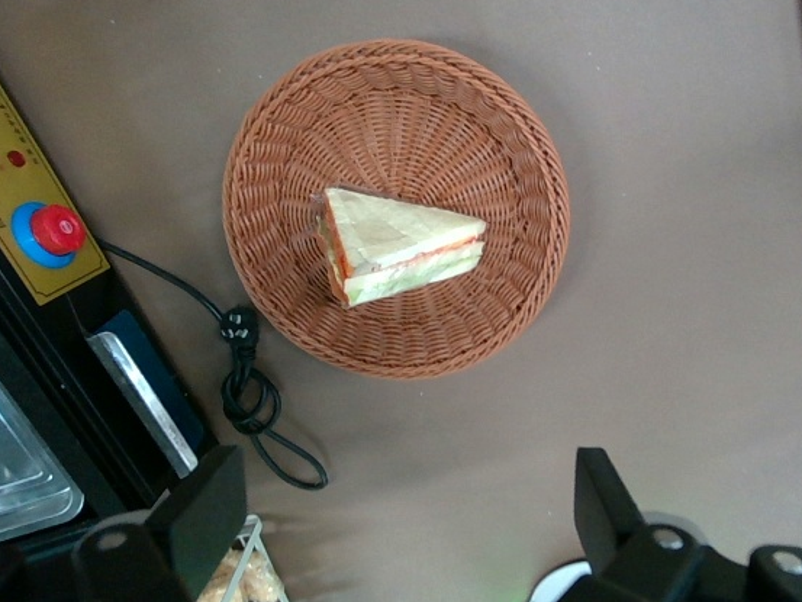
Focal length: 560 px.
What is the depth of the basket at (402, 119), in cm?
47.7
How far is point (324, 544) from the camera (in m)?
0.67
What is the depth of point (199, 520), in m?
0.12
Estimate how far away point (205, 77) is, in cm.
49.6
